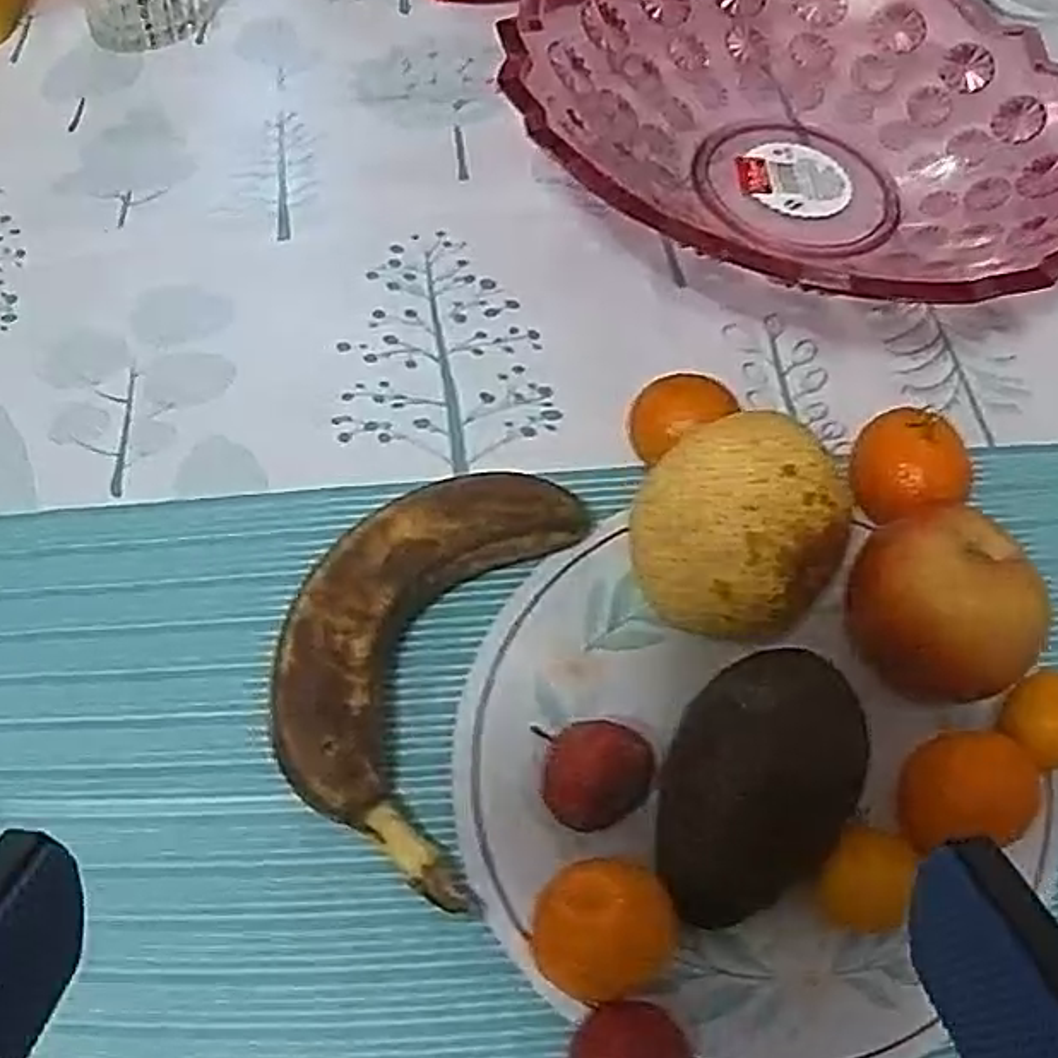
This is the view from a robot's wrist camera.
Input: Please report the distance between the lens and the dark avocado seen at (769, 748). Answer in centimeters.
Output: I'd estimate 27.5 centimeters.
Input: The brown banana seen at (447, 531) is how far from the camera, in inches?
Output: The depth is 13.2 inches.
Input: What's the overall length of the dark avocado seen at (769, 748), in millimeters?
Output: Best guess, 82 millimeters.
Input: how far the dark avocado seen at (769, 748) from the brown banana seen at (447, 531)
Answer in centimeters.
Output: I'd say 12.3 centimeters.
